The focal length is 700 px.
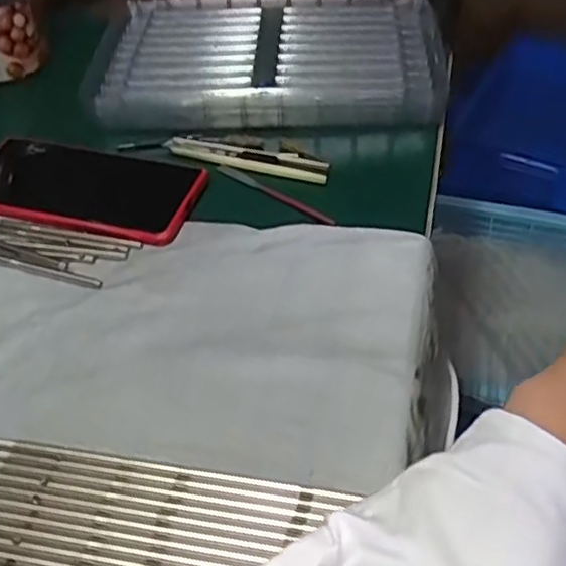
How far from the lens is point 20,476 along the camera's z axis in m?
0.346

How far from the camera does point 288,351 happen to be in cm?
39.1

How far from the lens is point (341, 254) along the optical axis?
43.6 centimetres

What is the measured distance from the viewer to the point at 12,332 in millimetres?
409

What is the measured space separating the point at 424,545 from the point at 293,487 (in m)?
0.087

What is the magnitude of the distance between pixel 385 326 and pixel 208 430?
0.117 m

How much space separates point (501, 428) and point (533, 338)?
457 mm

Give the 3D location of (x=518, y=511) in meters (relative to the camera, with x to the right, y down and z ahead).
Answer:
(0.088, 0.086, 0.260)

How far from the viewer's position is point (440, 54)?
1.809 feet

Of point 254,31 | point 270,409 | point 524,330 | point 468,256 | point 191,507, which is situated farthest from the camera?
point 468,256

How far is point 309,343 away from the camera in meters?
0.393

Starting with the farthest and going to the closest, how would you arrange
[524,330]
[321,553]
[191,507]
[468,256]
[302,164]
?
[468,256] > [524,330] > [302,164] > [191,507] > [321,553]

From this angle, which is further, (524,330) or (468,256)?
(468,256)

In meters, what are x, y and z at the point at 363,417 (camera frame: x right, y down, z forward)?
(0.042, 0.070, 0.363)

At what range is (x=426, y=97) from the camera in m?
0.536

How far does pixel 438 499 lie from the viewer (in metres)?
0.277

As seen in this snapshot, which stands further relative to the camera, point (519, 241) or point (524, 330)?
point (519, 241)

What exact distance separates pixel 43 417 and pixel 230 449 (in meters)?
0.101

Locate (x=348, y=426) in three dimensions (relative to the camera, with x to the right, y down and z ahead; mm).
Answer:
(34, 74, 361)

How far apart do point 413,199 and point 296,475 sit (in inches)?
10.95

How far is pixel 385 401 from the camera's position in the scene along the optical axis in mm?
368

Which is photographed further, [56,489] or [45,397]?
[45,397]

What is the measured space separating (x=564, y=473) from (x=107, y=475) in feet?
0.686
